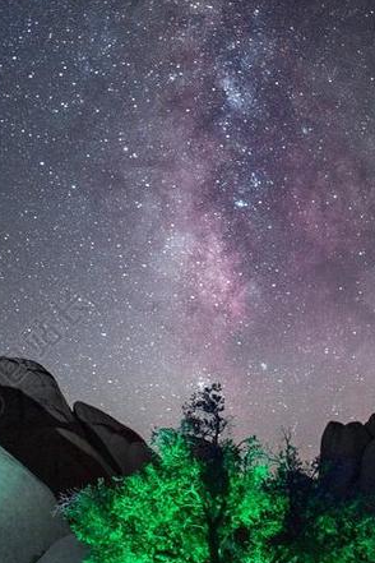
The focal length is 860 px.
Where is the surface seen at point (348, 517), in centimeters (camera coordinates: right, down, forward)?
(481, 706, 2645)

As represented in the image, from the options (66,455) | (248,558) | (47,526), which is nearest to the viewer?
(248,558)

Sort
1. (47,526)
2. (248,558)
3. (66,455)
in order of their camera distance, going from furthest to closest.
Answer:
(66,455) > (47,526) > (248,558)

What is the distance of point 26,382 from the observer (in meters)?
52.2

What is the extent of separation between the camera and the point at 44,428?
49.6 m

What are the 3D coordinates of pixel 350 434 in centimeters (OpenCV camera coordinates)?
(1065, 1008, 5775)

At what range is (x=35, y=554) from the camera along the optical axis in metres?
37.4

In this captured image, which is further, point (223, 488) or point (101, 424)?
point (101, 424)

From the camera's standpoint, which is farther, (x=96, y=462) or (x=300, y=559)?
(x=96, y=462)

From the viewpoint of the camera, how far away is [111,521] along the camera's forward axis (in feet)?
86.1

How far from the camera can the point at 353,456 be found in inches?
2226

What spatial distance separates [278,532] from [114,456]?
26.3 meters

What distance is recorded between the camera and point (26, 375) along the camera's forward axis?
52.6 metres

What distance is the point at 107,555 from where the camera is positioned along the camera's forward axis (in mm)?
26065

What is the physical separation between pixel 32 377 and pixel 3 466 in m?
13.2

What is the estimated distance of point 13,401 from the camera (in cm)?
5084

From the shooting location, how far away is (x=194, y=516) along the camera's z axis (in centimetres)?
2611

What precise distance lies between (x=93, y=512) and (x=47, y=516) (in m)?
13.2

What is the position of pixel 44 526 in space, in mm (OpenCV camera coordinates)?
(-6243, 10646, 38218)

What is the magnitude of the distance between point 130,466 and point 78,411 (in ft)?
15.5

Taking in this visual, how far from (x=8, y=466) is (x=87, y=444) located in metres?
10.3

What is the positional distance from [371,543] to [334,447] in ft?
105

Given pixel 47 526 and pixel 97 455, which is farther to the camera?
pixel 97 455
